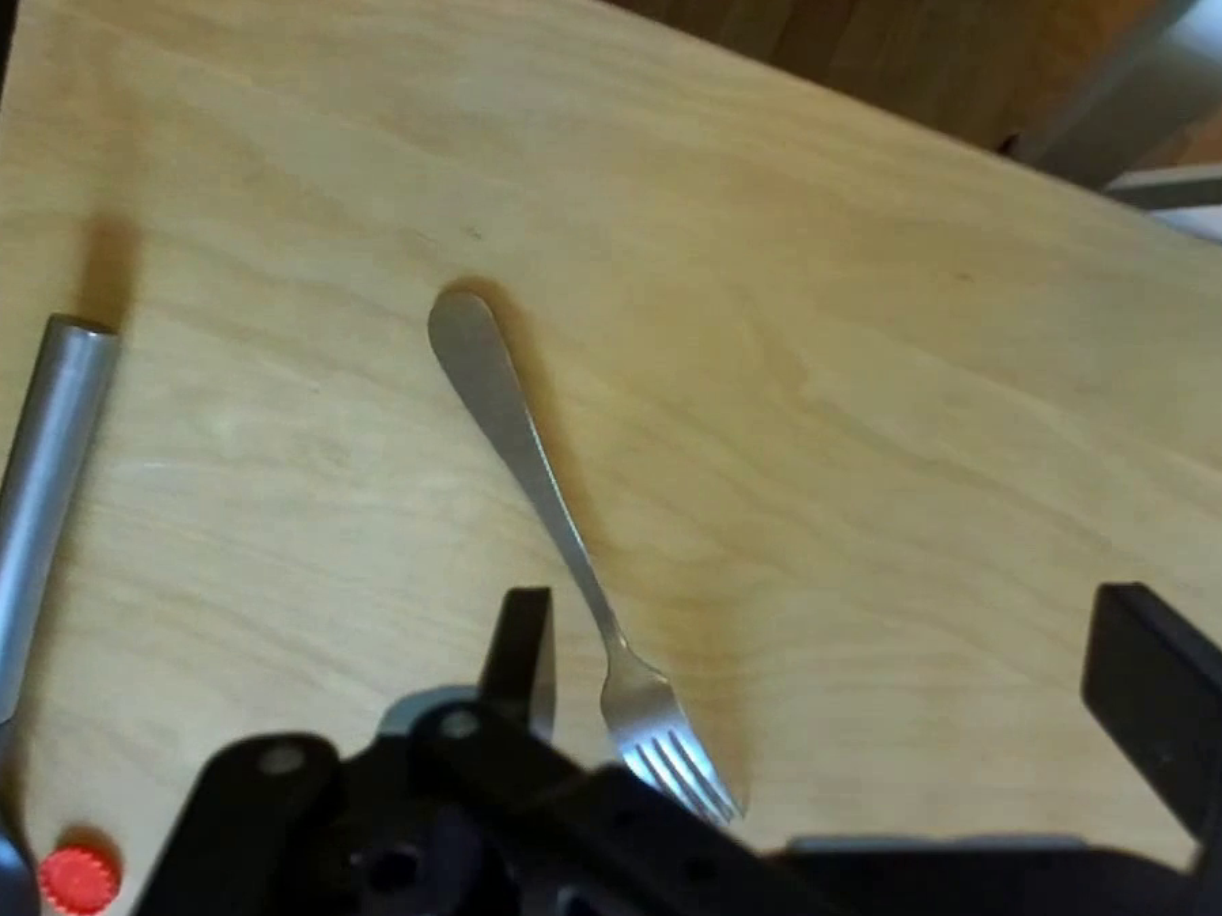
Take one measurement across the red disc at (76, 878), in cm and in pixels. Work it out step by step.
Physical size: about 3.2 cm
Edge pixels: (51, 853), (106, 908)
Apparent size = sqrt((106 - 51)^2 + (908 - 853)^2) = 78 px
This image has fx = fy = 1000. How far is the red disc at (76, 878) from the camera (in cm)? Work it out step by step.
Distance = focal length * physical size / apparent size = 1000 * 3.2 / 78 = 41.0 cm
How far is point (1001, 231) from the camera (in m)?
0.306
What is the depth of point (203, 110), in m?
0.335
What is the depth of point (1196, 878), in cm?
8.0
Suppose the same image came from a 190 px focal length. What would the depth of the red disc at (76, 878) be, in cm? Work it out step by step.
Distance = focal length * physical size / apparent size = 190 * 3.2 / 78 = 7.8 cm
